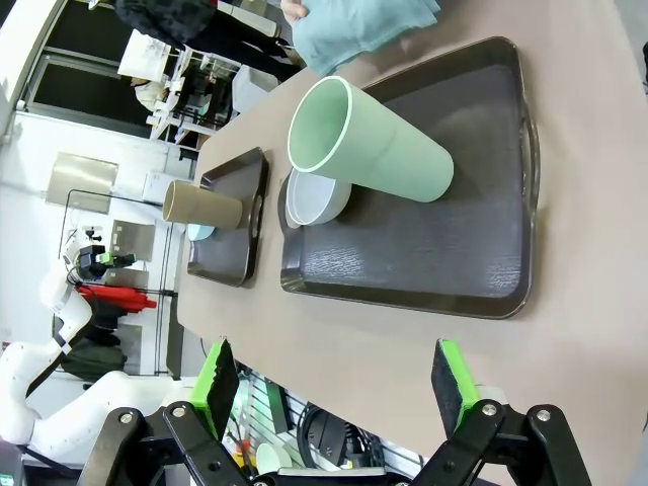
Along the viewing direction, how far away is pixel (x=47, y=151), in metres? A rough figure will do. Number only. 3.23
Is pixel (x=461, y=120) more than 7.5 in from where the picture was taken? Yes.
